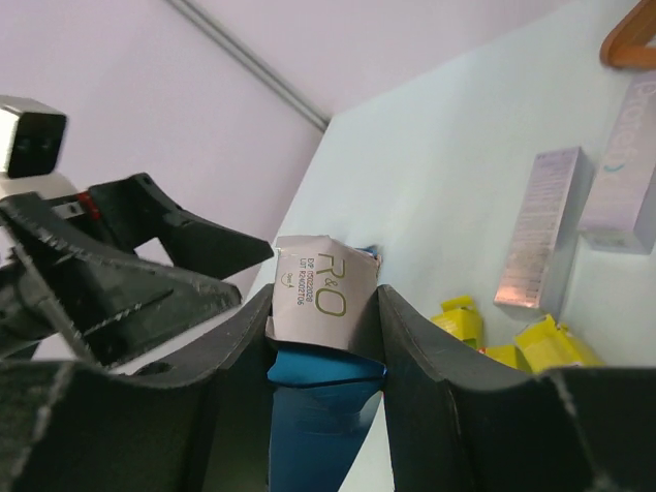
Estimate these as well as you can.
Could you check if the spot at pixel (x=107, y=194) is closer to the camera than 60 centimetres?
Yes

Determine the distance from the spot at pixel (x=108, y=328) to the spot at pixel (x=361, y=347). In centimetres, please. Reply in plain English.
Straight-line distance, the spot at pixel (x=108, y=328) to the spot at pixel (x=361, y=347): 16.4 centimetres.

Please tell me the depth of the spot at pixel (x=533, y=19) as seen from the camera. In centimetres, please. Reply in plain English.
In this image, the depth of the spot at pixel (x=533, y=19) is roughly 58.1 centimetres.

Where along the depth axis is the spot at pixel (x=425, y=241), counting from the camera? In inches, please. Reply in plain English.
The estimated depth of the spot at pixel (x=425, y=241) from the camera is 20.9 inches.

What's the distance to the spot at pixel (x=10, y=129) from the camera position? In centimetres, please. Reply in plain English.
Along the camera's viewing axis, the spot at pixel (x=10, y=129) is 23.1 centimetres out.

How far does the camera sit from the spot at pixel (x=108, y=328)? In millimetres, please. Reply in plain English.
In camera coordinates, the spot at pixel (x=108, y=328) has a depth of 220 millimetres.

